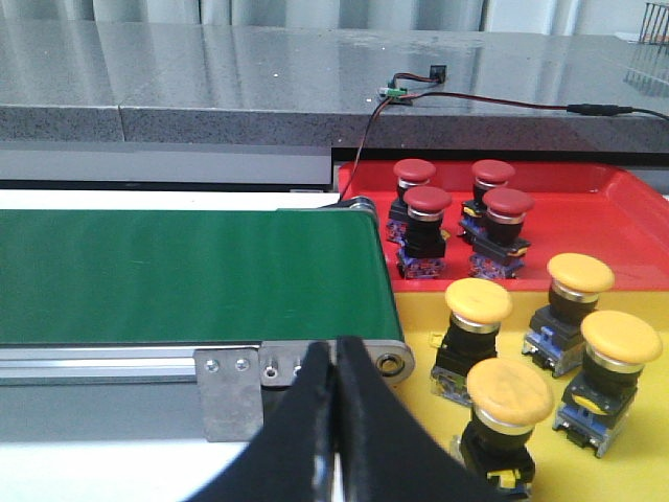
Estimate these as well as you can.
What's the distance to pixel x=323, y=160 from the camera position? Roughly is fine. The camera is 581 mm from pixel x=323, y=160.
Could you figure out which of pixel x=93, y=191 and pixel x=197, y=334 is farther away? The farther one is pixel x=93, y=191.
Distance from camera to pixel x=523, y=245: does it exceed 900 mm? no
